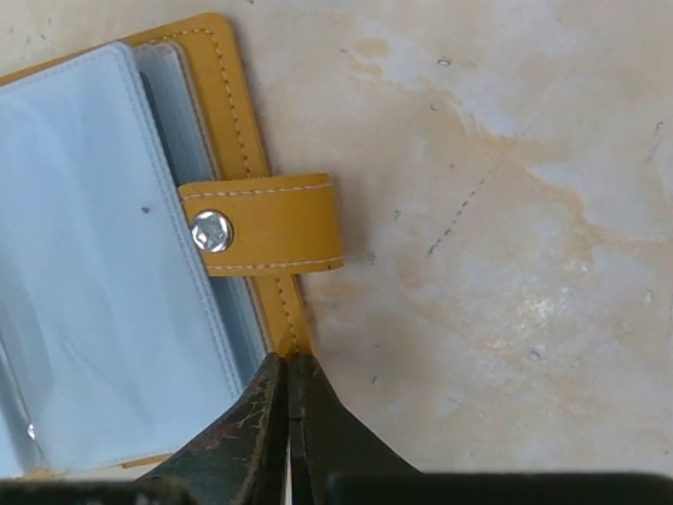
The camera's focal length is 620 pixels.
Point column 621, row 289 — depth? Measure in mm. Answer: 143 millimetres
Point column 127, row 44 — depth? Measure in mm. Answer: 141 millimetres
Let me check the distance from point column 208, row 232 to point column 430, row 118. Measure in mm. Answer: 57 millimetres
the depth at point column 208, row 232? Measure in mm. Answer: 139 millimetres
What's the depth of point column 430, row 118 in this frame? Measure in mm. Answer: 142 millimetres
Find the distance between point column 2, row 416 and the camera. Measure in mm. Answer: 154 millimetres
Report the depth value at point column 517, row 246. Measure in mm. Answer: 144 millimetres
What distance is point column 369, row 140 from the camera at? Measure in mm. Answer: 144 millimetres
